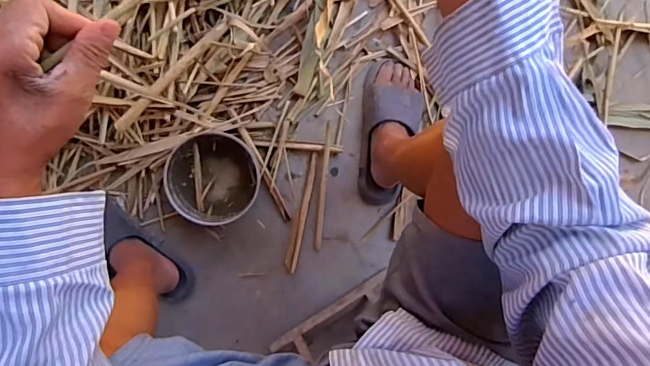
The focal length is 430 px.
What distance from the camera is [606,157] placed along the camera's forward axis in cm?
30.5

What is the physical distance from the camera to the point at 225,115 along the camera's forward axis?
0.81 metres

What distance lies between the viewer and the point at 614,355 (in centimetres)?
23.7

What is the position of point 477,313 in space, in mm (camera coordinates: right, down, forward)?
(150, 128, 422)

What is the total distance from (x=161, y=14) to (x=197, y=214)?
344 mm

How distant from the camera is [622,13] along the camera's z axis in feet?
2.99

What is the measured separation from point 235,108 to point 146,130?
6.43 inches

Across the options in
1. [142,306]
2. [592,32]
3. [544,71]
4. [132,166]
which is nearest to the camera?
[544,71]

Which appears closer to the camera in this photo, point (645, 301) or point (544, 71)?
point (645, 301)

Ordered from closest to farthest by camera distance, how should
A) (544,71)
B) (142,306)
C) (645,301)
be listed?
(645,301)
(544,71)
(142,306)

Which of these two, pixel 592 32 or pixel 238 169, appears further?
pixel 592 32

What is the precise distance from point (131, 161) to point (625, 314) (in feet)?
2.45

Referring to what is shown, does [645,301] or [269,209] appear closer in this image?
[645,301]

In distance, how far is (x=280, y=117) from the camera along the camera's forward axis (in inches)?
32.41

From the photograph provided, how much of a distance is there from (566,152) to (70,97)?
13.39 inches

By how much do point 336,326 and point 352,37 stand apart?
58.5 centimetres

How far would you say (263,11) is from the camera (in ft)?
2.54

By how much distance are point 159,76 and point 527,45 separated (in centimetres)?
59.7

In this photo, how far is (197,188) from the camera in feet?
2.57

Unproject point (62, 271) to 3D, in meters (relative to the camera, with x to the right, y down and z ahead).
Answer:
(-0.188, 0.063, 0.304)

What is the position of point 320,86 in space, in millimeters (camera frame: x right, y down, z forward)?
(-9, -183, 810)

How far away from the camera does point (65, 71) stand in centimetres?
28.4

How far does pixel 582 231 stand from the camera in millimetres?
304
